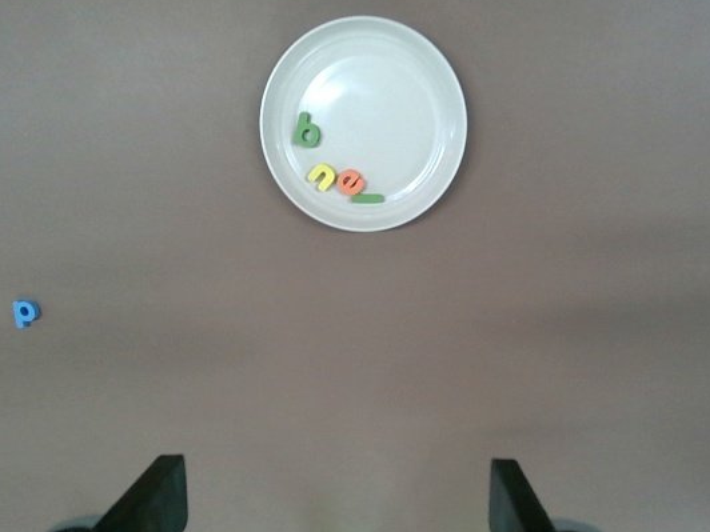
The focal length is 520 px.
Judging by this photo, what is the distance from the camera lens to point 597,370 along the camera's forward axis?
22.02 inches

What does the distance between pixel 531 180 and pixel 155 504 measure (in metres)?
0.472

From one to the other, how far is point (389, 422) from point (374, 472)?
0.244 feet

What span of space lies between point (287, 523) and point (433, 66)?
57.4 cm

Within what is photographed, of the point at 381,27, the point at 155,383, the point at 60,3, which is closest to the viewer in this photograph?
the point at 381,27

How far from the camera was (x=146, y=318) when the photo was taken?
60.5 centimetres

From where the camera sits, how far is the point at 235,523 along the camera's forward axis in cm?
67.1

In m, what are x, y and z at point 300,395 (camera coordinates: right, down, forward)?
(-0.063, 0.153, 0.609)

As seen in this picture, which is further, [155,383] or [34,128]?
[155,383]

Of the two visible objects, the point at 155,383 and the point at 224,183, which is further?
the point at 155,383

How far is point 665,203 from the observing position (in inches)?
19.90

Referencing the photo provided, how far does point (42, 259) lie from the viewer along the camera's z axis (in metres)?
0.600

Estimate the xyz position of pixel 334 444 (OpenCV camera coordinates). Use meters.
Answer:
(-0.025, 0.217, 0.622)

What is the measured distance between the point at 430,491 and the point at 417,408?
0.384ft

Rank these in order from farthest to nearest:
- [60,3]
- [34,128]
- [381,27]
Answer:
[34,128]
[60,3]
[381,27]

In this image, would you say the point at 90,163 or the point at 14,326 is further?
the point at 14,326

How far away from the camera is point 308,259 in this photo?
1.850 feet

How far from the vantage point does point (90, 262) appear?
59.3 cm

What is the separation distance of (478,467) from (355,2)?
52.7 cm

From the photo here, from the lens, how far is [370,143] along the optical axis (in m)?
0.521

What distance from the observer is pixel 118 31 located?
1.714ft

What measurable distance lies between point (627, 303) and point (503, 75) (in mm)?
271

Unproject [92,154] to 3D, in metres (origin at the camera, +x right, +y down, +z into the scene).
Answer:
(-0.277, -0.118, 0.559)
